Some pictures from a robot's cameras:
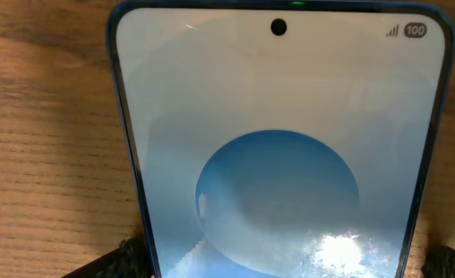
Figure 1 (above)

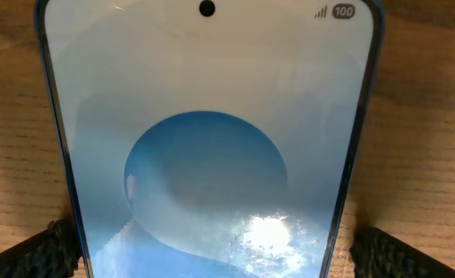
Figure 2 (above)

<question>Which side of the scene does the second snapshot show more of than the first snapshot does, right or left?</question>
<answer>right</answer>
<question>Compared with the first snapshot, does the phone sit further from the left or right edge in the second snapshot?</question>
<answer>right</answer>
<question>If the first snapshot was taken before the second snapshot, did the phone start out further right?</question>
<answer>yes</answer>
